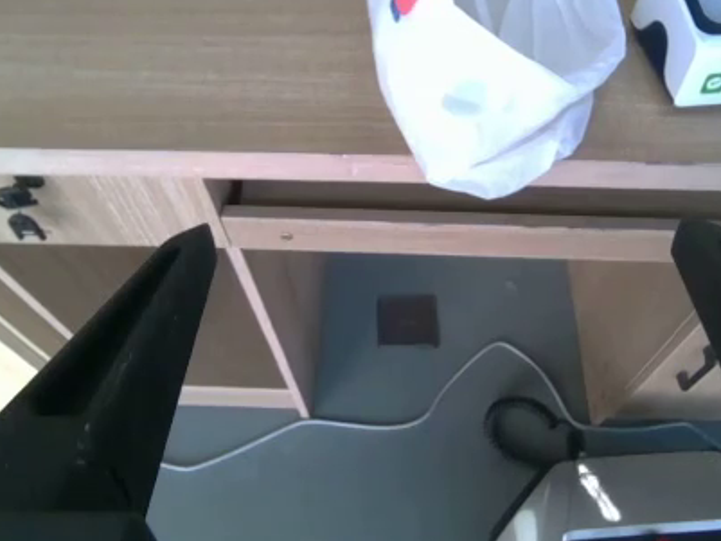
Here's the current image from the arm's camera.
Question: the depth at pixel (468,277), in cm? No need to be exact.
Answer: about 117 cm

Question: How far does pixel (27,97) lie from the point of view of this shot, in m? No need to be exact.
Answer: about 0.47 m

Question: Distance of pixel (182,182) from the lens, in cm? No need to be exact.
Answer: about 49 cm

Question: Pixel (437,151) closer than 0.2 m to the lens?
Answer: no

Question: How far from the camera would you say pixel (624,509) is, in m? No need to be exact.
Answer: about 0.71 m

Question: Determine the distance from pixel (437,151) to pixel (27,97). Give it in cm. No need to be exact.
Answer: about 33 cm

